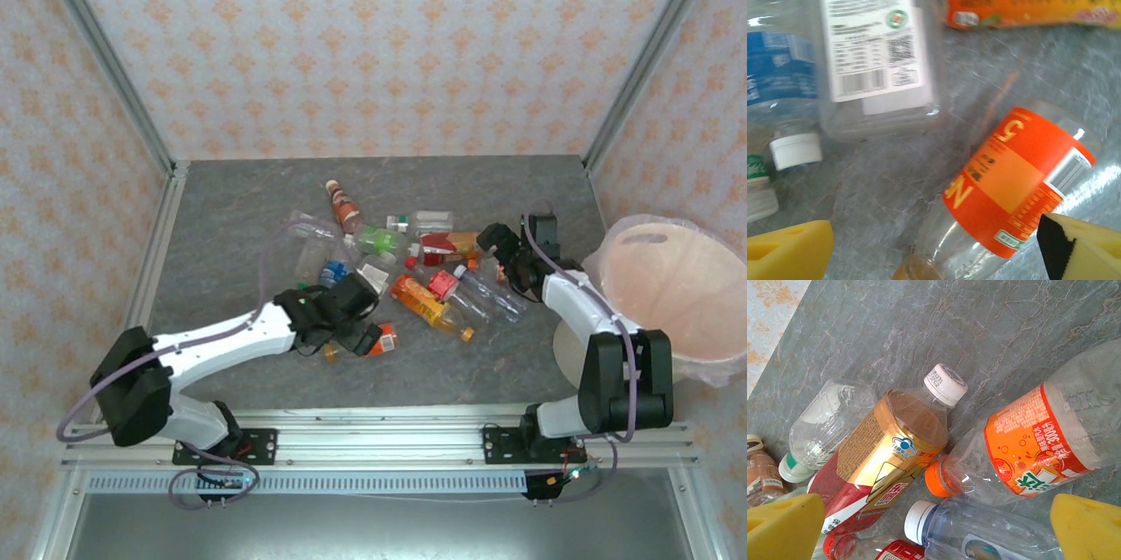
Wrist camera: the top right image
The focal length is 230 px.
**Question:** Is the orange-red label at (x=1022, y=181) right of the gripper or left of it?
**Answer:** right

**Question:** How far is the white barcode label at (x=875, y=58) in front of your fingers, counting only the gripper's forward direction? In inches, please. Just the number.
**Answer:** 3.3

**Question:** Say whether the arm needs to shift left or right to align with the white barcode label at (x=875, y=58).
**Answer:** left

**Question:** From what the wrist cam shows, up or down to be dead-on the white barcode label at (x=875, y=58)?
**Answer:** up

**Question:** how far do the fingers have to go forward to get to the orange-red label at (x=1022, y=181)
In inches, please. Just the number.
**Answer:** 1.3

